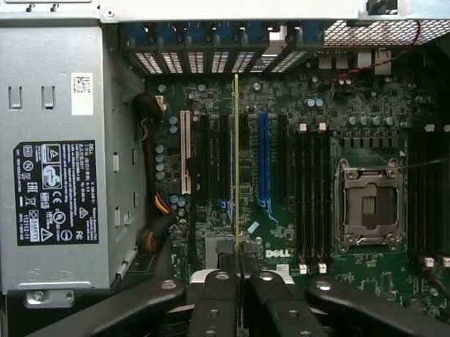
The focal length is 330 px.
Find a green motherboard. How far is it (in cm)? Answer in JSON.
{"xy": [313, 128], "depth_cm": 33.4}
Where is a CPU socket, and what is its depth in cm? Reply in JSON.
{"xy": [369, 192], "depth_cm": 35.0}
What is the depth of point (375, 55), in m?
0.32
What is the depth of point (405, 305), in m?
0.36
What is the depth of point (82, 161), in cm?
19.9
